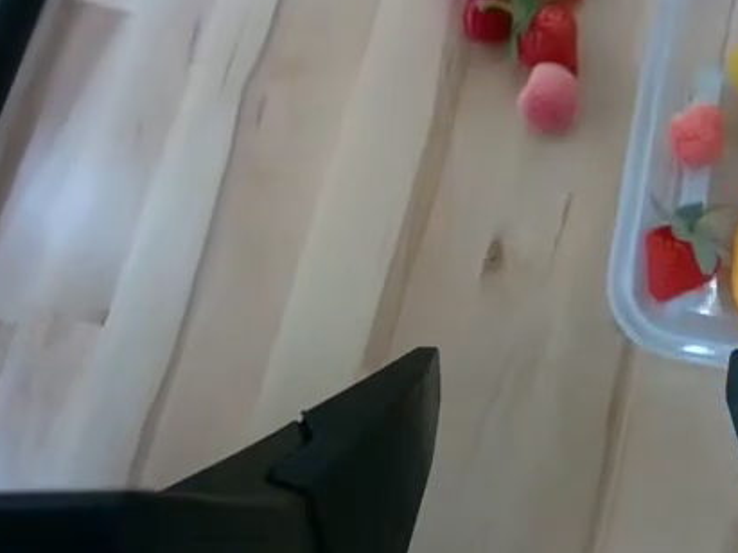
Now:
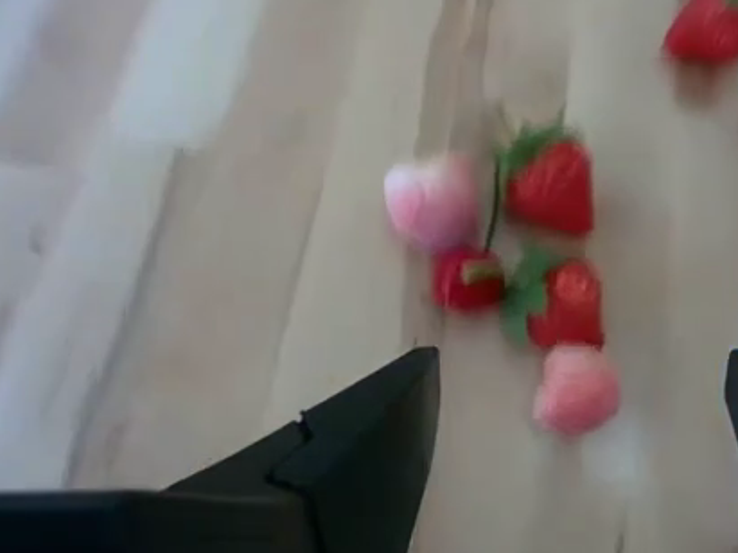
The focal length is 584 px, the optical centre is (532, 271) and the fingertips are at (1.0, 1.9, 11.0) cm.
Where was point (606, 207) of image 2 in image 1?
out of view
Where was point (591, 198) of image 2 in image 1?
out of view
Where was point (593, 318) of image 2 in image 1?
[569, 47]
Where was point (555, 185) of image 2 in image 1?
out of view
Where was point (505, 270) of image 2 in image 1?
[510, 7]
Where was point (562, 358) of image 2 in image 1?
[540, 71]
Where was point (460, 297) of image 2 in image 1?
[478, 25]
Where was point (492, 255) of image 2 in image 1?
[510, 2]
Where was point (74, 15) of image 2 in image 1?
out of view
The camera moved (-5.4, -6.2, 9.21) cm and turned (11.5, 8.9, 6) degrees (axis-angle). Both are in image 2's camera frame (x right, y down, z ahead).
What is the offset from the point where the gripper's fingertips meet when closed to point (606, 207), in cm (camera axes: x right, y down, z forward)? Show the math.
Match in image 1: out of view, so can't triangulate
Estimated depth ≈ 22.2 cm
Right of the camera = (x - centre x) * depth / focal length = (606 - 532) * 22.2 / 584 = 2.8 cm
Down from the camera = (y - centre y) * depth / focal length = (207 - 271) * 22.2 / 584 = -2.4 cm
Offset = (right, down, depth) - fingertips = (2.8, -2.4, 22.2) - (1.0, 1.9, 11.0) = (1.8, -4.3, 11.2) cm
Between the fingers? no
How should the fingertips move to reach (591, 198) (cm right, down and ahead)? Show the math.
Match in image 1: out of view, so can't triangulate
Estimated depth ≈ 20.5 cm
Right of the camera = (x - centre x) * depth / focal length = (591 - 532) * 20.5 / 584 = 2.1 cm
Down from the camera = (y - centre y) * depth / focal length = (198 - 271) * 20.5 / 584 = -2.6 cm
Offset = (right, down, depth) - fingertips = (2.1, -2.6, 20.5) - (1.0, 1.9, 11.0) = (1.1, -4.5, 9.5) cm
Between the fingers? no
